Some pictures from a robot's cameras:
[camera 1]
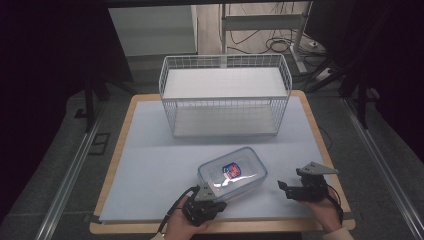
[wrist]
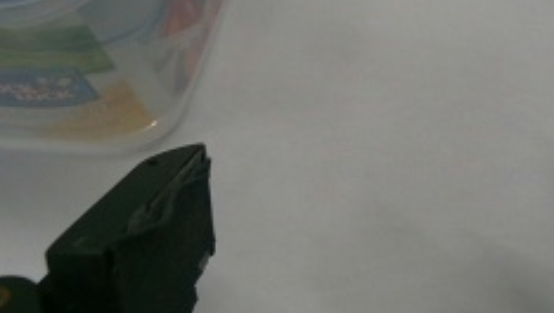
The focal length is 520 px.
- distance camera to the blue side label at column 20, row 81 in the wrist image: 141 mm
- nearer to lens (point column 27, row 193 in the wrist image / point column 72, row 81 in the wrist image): point column 72, row 81 in the wrist image
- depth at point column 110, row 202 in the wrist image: 80 mm
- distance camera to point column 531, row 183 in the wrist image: 134 mm
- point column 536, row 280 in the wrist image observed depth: 122 mm
